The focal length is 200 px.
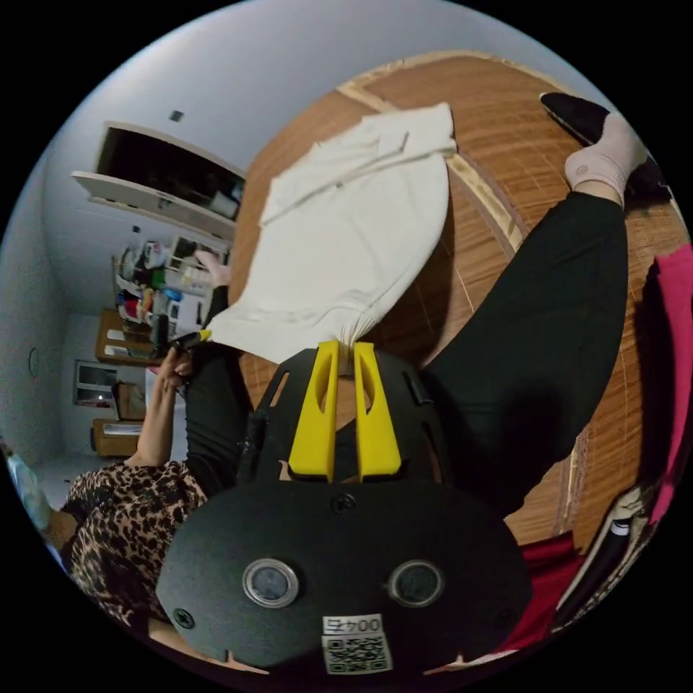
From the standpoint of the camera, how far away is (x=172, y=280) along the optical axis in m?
2.309

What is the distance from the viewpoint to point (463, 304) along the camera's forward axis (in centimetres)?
30.0

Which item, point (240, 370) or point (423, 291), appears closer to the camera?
point (423, 291)

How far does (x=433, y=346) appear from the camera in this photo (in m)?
0.327

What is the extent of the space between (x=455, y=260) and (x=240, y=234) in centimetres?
107.9

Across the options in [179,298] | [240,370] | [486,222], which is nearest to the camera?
[486,222]

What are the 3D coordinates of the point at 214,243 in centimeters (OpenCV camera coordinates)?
(-220.7, -176.0, 262.2)

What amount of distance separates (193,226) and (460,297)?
3592mm

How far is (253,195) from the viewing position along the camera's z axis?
90.3cm

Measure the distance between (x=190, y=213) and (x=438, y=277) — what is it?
2765 millimetres

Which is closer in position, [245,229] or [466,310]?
[466,310]

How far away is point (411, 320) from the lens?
353 mm

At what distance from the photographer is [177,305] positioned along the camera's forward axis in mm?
2441

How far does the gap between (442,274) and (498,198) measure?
205mm

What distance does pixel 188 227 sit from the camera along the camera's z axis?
2116mm

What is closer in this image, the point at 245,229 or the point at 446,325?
the point at 446,325

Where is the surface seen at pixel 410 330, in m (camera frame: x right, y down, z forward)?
(0.113, -0.035, 0.354)

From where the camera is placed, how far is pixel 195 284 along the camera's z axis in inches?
98.90

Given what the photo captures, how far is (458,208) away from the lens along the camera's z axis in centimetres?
30.0

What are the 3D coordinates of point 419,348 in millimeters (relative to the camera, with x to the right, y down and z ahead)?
(126, -4, 342)

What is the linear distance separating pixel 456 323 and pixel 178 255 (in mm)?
3605

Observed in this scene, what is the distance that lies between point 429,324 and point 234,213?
15.020 feet

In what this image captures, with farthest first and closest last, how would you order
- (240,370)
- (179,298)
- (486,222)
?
(179,298) > (240,370) > (486,222)
